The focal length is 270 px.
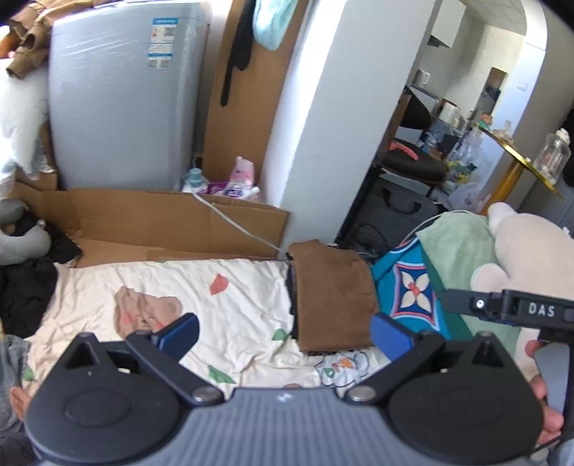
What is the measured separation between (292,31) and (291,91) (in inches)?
9.37

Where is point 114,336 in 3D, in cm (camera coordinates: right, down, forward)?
(-43.5, 20.3, 58.1)

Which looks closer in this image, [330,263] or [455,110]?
[330,263]

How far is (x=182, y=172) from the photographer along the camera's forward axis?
0.812 meters

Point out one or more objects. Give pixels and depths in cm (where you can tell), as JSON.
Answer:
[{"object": "white pillar", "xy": [316, 118], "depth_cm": 57.7}, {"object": "white cable", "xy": [233, 223]}, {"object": "cream cartoon-print sheet", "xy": [201, 298], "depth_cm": 73.7}, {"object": "folded brown garment", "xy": [332, 294], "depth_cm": 73.2}]

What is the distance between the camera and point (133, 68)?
0.554 m

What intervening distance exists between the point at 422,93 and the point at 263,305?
303.8 cm

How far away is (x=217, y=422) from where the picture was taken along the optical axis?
0.050m

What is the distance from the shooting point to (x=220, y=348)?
2.107ft

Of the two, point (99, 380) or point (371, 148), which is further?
point (371, 148)

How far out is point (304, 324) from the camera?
666 millimetres

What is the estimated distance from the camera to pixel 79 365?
0.073m

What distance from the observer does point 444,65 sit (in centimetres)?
224.2

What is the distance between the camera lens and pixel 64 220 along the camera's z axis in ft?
2.363

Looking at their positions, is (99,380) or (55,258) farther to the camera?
(55,258)

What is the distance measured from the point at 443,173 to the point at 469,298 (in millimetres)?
959

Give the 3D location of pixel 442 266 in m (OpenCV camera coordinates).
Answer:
(0.380, 0.019, 0.551)

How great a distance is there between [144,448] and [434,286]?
2.176 ft
